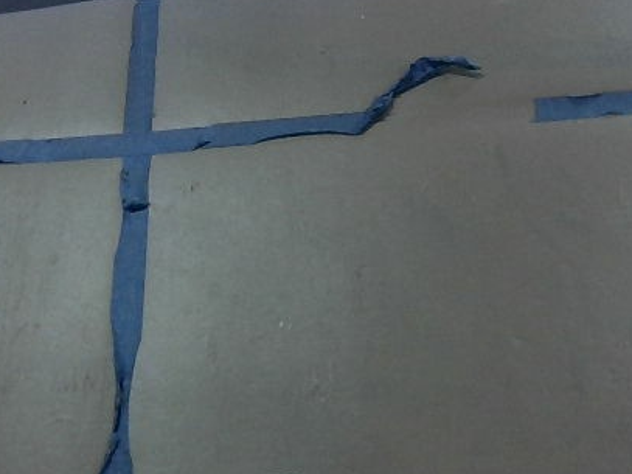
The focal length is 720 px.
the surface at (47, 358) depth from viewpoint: 21 cm
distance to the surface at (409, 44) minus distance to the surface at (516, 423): 7 cm
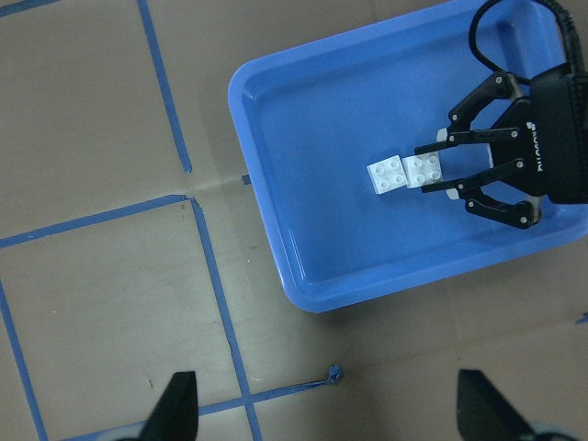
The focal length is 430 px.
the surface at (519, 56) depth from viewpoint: 45 cm
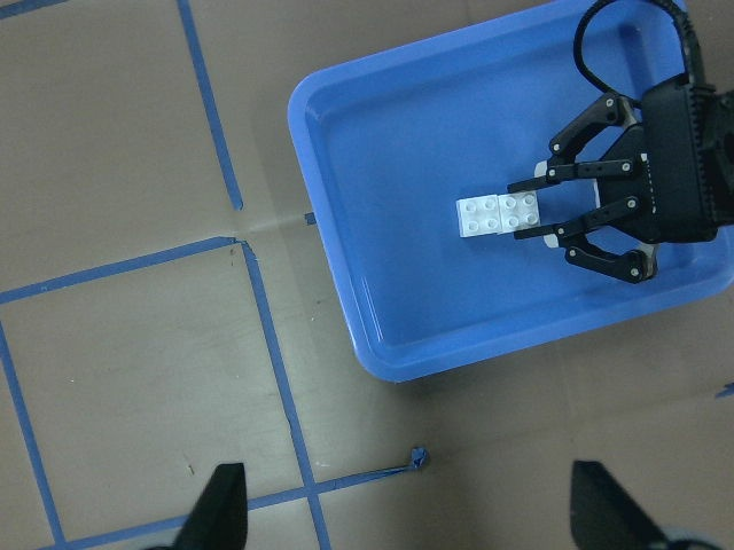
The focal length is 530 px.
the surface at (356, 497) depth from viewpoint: 49 cm
